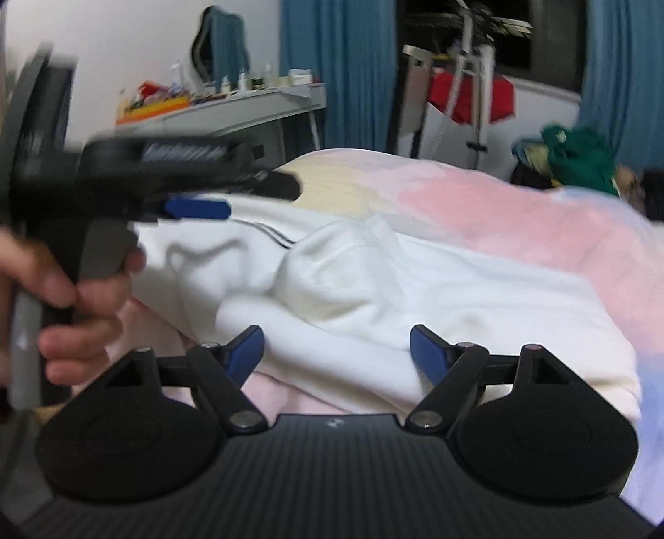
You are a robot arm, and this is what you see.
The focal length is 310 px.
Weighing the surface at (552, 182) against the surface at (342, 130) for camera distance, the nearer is the surface at (552, 182).
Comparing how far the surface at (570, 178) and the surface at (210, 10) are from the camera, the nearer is the surface at (570, 178).
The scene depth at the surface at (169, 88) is 43.4 inches.
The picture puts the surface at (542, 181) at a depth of 43.2 inches.
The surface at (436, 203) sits 19.1 inches from the camera.
